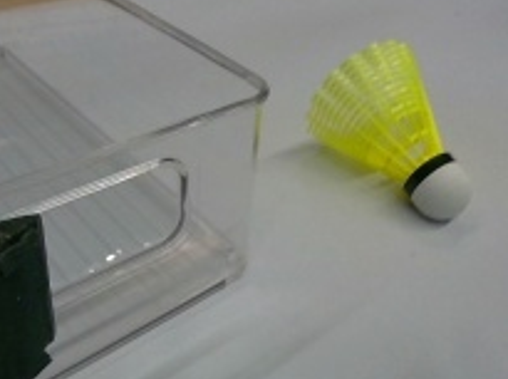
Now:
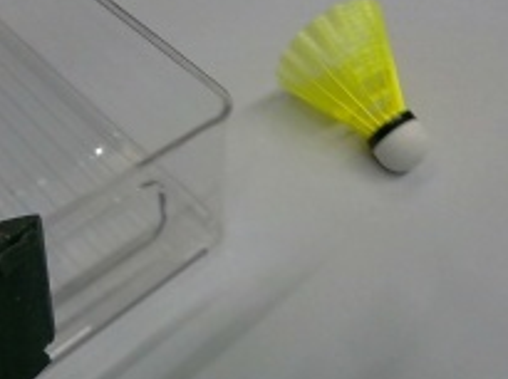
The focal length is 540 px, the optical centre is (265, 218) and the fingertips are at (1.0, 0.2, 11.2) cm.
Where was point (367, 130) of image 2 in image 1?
[404, 172]
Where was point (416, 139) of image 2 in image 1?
[457, 181]
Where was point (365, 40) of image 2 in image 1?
[401, 80]
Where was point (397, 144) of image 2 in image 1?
[437, 187]
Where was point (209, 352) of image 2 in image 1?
out of view
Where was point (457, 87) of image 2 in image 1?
[492, 149]
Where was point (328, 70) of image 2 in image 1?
[362, 107]
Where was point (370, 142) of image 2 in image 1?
[407, 188]
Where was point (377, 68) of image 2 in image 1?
[414, 108]
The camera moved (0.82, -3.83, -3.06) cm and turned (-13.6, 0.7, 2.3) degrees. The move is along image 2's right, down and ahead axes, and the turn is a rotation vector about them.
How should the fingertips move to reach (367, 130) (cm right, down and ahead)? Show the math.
Match in image 1: (404, 172)
Lens distortion: small
Corrected for the turn = (404, 172) rotated by (13.6, -0.7, -2.3) degrees = (399, 32)
Disparity in y = 32 − 130 = -98 px
Pixels from centre = 32 − 218 = -186 px
Depth = (focal length × move down − pixels from centre × move ahead) ÷ disparity = (540 × (-3.83) − (-186) × (-3.06)) ÷ (-98) = (-2068.2 − 569.16) ÷ (-98) = -2637.36 ÷ (-98) = 26.9 cm
Right of the camera = (x − centre x) × depth ÷ focal length = (367 − 265) × 26.9 ÷ 540 = 5.1 cm
Down from the camera = (y − centre y) × depth ÷ focal length = (130 − 218) × 26.9 ÷ 540 = -4.4 cm
Offset = (right, down, depth) − fingertips = (5.1, -4.4, 26.9) − (1.0, 0.2, 11.2) = (4.1, -4.6, 15.7) cm
If I closed now, would that point be between the fingertips? no
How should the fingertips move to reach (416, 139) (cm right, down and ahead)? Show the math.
Match in image 1: (457, 181)
Lens distortion: small
Corrected for the turn = (457, 181) rotated by (13.6, -0.7, -2.3) degrees = (454, 40)
Disparity in y = 40 − 139 = -99 px
Pixels from centre = 40 − 218 = -178 px
Depth = (focal length × move down − pixels from centre × move ahead) ÷ disparity = (540 × (-3.83) − (-178) × (-3.06)) ÷ (-99) = (-2068.2 − 544.68) ÷ (-99) = -2612.88 ÷ (-99) = 26.4 cm
Right of the camera = (x − centre x) × depth ÷ focal length = (416 − 265) × 26.4 ÷ 540 = 7.4 cm
Down from the camera = (y − centre y) × depth ÷ focal length = (139 − 218) × 26.4 ÷ 540 = -3.9 cm
Offset = (right, down, depth) − fingertips = (7.4, -3.9, 26.4) − (1.0, 0.2, 11.2) = (6.4, -4.1, 15.2) cm
If I closed now, would that point be between the fingertips? no
